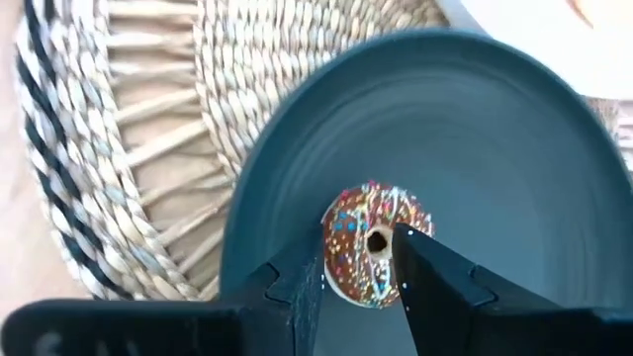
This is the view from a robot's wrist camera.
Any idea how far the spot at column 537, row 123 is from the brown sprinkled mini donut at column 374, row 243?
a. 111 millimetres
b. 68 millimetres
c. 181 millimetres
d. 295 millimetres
a
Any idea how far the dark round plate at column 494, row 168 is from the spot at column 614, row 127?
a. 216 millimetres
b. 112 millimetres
b
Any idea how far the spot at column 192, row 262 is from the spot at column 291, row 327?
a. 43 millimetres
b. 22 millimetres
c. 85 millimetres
c
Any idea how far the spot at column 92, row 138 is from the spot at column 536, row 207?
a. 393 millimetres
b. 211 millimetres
b
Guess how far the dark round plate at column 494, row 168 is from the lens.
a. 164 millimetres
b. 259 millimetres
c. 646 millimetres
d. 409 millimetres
a
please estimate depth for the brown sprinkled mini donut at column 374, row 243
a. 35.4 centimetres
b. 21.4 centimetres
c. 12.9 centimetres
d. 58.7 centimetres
c
